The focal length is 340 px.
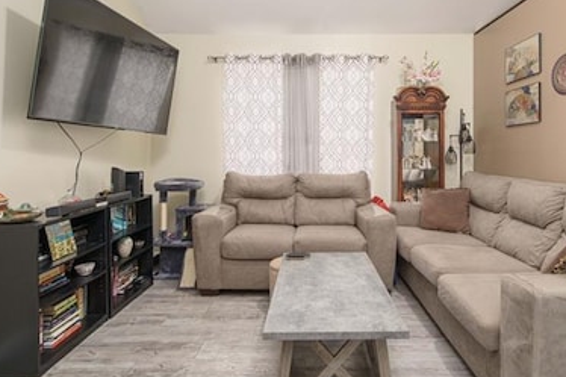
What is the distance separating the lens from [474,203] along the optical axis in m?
2.97

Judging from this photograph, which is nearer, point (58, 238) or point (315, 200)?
point (58, 238)

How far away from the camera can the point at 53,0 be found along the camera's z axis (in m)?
1.94

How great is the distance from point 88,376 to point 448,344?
2.00 m

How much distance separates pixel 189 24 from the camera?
360 cm

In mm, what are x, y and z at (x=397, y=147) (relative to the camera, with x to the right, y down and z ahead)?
(1233, -457, 3527)

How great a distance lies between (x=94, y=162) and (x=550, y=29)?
150 inches

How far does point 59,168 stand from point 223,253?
4.31 feet

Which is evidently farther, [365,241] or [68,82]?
[365,241]

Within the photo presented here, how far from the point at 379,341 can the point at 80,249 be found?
1968 millimetres

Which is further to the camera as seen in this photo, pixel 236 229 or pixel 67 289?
pixel 236 229

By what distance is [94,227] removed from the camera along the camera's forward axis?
268cm

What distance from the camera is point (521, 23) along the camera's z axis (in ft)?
8.88

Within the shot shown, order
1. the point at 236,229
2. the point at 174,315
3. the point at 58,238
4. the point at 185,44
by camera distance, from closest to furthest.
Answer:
1. the point at 58,238
2. the point at 174,315
3. the point at 236,229
4. the point at 185,44

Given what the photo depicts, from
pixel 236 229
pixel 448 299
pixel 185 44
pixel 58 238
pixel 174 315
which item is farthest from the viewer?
pixel 185 44

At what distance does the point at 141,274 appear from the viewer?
10.5ft

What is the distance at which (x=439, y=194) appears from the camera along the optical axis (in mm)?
3034

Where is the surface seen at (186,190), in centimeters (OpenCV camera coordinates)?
(-88, -2, 339)

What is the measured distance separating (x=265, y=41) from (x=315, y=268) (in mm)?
2636

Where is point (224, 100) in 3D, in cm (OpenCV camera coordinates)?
(-62, -100, 378)

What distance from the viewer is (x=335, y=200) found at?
3.43 meters

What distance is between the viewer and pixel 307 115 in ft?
12.0

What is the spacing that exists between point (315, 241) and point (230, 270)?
719mm
